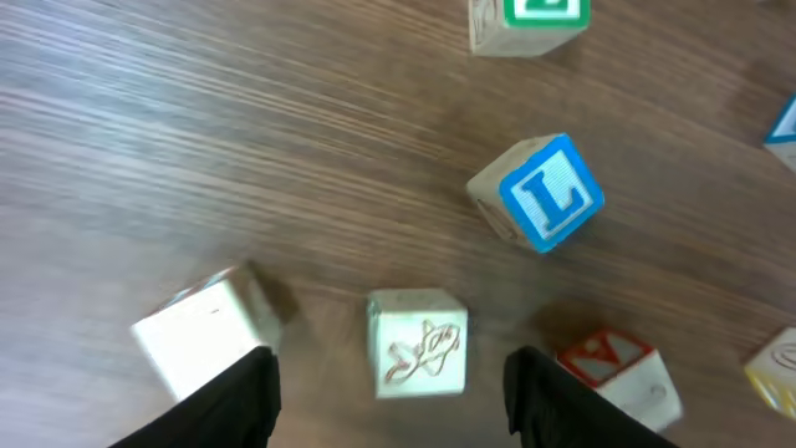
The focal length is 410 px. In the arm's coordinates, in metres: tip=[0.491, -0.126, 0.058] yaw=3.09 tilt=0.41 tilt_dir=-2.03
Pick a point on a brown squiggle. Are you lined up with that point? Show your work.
Brown squiggle: at (419, 350)
Going straight down, the gripper lands at: (377, 320)
Offset right in the image ~ 0.015 m
Offset up in the image ~ -0.010 m
Image right, in the arm's axes = (cos(yaw), sin(yaw)) = (cos(3.09), sin(3.09)) = (-0.999, 0.052)
Image up, in the arm's axes = (-sin(yaw), cos(yaw)) = (-0.052, -0.999)
Move = offset right * image right + offset up * image up = 0.015 * (-0.999, 0.052) + (-0.010) * (-0.052, -0.999) = (-0.014, 0.011) m
Goal = tip + move = (0.491, -0.126) + (-0.014, 0.011) = (0.477, -0.115) m
Distance to move = sqrt((-0.014)**2 + 0.011**2) = 0.018 m
Lined up (within 0.02 m)? 0.018 < 0.02, so yes
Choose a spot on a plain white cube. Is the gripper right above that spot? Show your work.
Plain white cube: at (204, 335)
Going straight down, the gripper lands at: (377, 320)
Offset right in the image ~ -0.053 m
Offset up in the image ~ -0.002 m
Image right, in the arm's axes = (cos(yaw), sin(yaw)) = (cos(3.09), sin(3.09)) = (-0.999, 0.052)
Image up, in the arm's axes = (-sin(yaw), cos(yaw)) = (-0.052, -0.999)
Move = offset right * image right + offset up * image up = -0.053 * (-0.999, 0.052) + (-0.002) * (-0.052, -0.999) = (0.053, -0.001) m
Goal = tip + move = (0.491, -0.126) + (0.053, -0.001) = (0.544, -0.127) m
Distance to move = sqrt(0.053**2 + (-0.001)**2) = 0.053 m
Lined up (within 0.02 m)? 0.053 >= 0.02, so no
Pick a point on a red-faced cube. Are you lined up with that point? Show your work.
Red-faced cube: at (617, 372)
Going straight down, the gripper lands at: (377, 320)
Offset right in the image ~ 0.089 m
Offset up in the image ~ -0.023 m
Image right, in the arm's axes = (cos(yaw), sin(yaw)) = (cos(3.09), sin(3.09)) = (-0.999, 0.052)
Image up, in the arm's axes = (-sin(yaw), cos(yaw)) = (-0.052, -0.999)
Move = offset right * image right + offset up * image up = 0.089 * (-0.999, 0.052) + (-0.023) * (-0.052, -0.999) = (-0.088, 0.028) m
Goal = tip + move = (0.491, -0.126) + (-0.088, 0.028) = (0.403, -0.098) m
Distance to move = sqrt((-0.088)**2 + 0.028**2) = 0.092 m
Lined up (within 0.02 m)? 0.092 >= 0.02, so no
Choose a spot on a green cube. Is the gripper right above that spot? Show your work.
Green cube: at (529, 19)
Going straight down, the gripper lands at: (377, 320)
Offset right in the image ~ 0.049 m
Offset up in the image ~ 0.098 m
Image right, in the arm's axes = (cos(yaw), sin(yaw)) = (cos(3.09), sin(3.09)) = (-0.999, 0.052)
Image up, in the arm's axes = (-sin(yaw), cos(yaw)) = (-0.052, -0.999)
Move = offset right * image right + offset up * image up = 0.049 * (-0.999, 0.052) + 0.098 * (-0.052, -0.999) = (-0.054, -0.095) m
Goal = tip + move = (0.491, -0.126) + (-0.054, -0.095) = (0.437, -0.221) m
Distance to move = sqrt((-0.054)**2 + (-0.095)**2) = 0.109 m
Lined up (within 0.02 m)? 0.109 >= 0.02, so no
